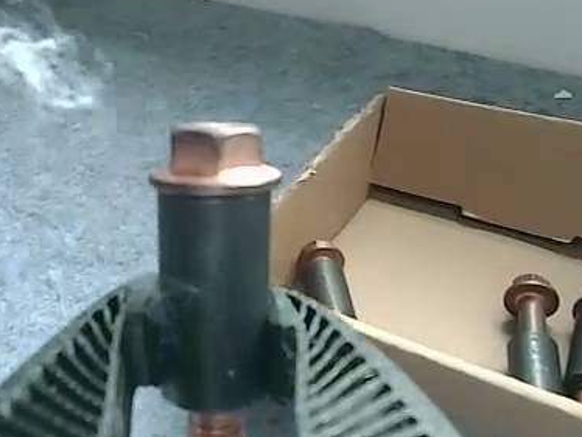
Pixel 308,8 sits 55.9 cm from the camera.
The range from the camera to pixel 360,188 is 34.9 cm.
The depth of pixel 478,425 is 21.7 cm.
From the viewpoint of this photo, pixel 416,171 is 34.3 cm away.
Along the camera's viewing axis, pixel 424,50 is 49.9 cm out.
